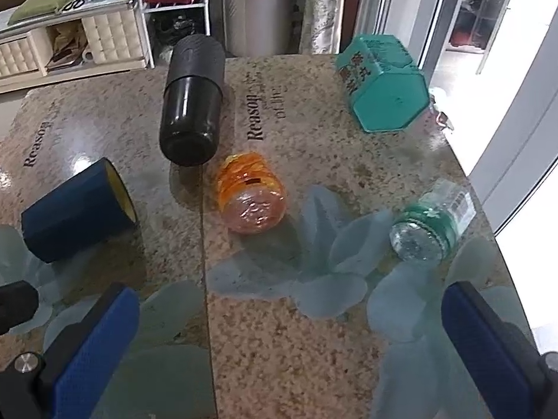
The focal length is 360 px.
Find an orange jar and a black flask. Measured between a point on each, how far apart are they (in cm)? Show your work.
Orange jar: pixel (250, 195), depth ≈ 32.5 cm
Black flask: pixel (198, 61), depth ≈ 42.4 cm
Offset across the image ≈ 18.0 cm
Depth offset = 42.4 - 32.5 = 9.9 cm
Distance = √(offset across the image² + depth offset²) = √(18.0² + 9.9²) = 20.5 cm
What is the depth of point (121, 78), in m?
0.517
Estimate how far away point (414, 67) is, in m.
0.403
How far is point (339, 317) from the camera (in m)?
0.318
